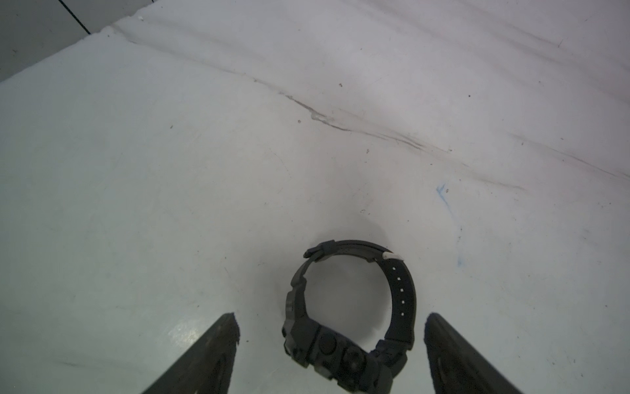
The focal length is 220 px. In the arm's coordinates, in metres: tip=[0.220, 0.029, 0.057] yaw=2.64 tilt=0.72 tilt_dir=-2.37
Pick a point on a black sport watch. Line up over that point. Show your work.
Black sport watch: at (351, 314)
Where the gripper would land: (308, 300)
Offset right in the picture ≈ 0.027 m
Offset up in the picture ≈ -0.010 m
Picture right, in the arm's axes = (cos(yaw), sin(yaw)) = (cos(2.64), sin(2.64)) = (-0.877, 0.481)
Picture up, in the arm's axes = (-sin(yaw), cos(yaw)) = (-0.481, -0.877)
Move = offset right · picture right + offset up · picture up = 0.027 · (-0.877, 0.481) + (-0.010) · (-0.481, -0.877) = (-0.019, 0.022) m
Target = tip + move = (0.220, 0.029) + (-0.019, 0.022) = (0.201, 0.051) m
Length of the move = √((-0.019)² + 0.022²) = 0.029 m
Lined up to begin with (within 0.02 m)? 0.029 ≥ 0.02, so no
